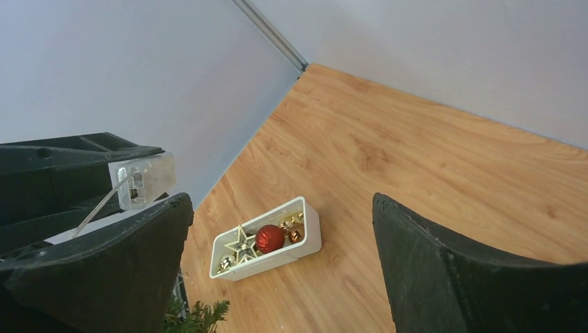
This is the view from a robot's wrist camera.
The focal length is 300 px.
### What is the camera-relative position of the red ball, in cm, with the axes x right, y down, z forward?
(-3.8, 13.8, 55.4)

